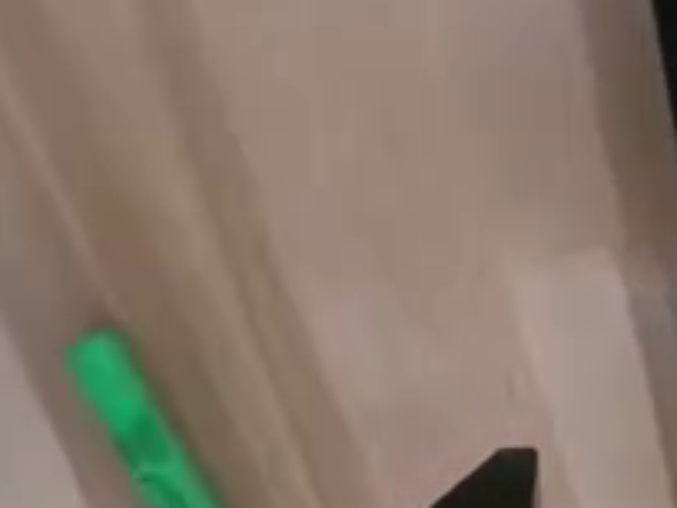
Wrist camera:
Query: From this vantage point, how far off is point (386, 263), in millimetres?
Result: About 173 mm
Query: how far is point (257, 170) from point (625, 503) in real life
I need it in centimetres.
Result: About 8.0 cm
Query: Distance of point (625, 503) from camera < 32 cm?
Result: Yes
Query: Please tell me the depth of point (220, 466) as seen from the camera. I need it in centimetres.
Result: About 19.6 cm
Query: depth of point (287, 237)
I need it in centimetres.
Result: About 17.8 cm
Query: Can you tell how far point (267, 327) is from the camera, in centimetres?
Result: About 18.4 cm
